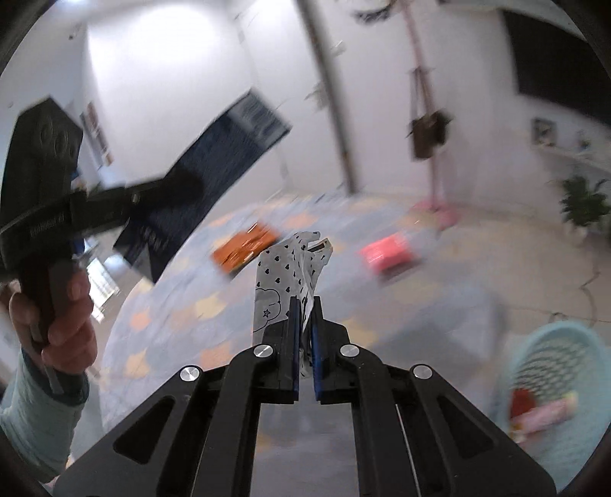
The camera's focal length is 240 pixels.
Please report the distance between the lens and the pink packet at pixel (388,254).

Around 26.4 cm

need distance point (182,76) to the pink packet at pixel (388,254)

Around 188.2 cm

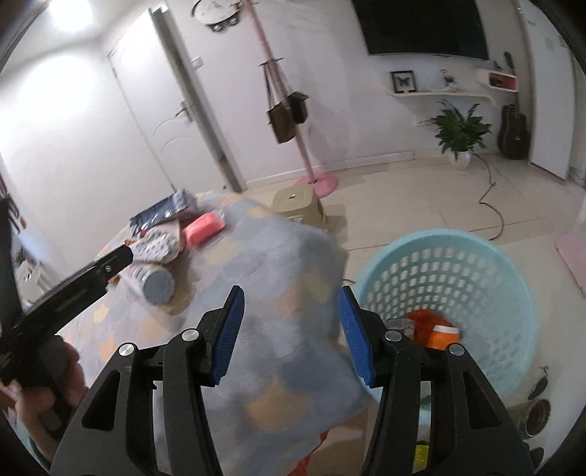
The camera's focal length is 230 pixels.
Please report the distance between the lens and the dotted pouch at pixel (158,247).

Around 26.4 cm

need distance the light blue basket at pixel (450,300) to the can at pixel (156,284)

Around 46.3 cm

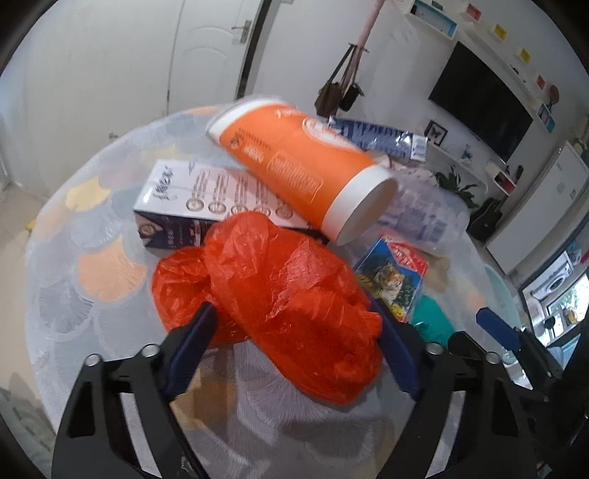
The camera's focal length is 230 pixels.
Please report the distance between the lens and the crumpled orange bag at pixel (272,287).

Around 9.6 cm

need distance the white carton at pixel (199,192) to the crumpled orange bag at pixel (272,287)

Around 8.1 cm

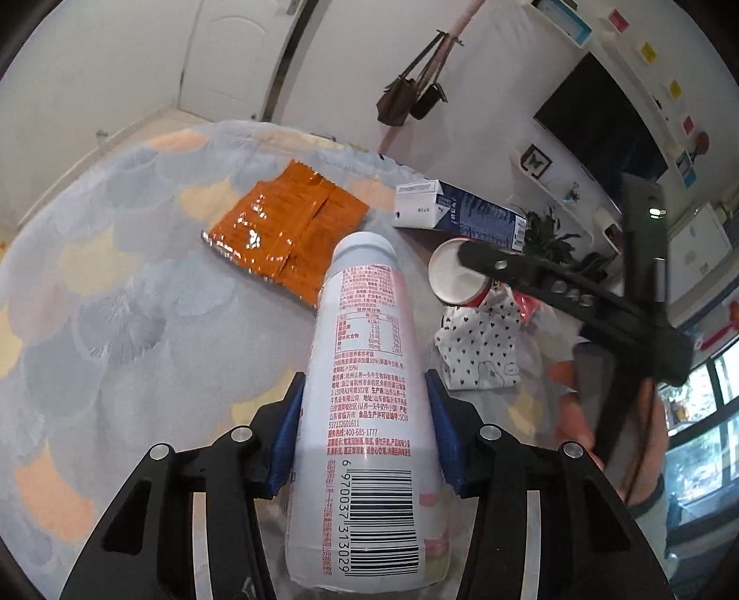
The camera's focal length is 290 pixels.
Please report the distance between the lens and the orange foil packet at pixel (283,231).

Around 16.9 cm

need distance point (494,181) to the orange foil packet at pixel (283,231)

Around 179.6 cm

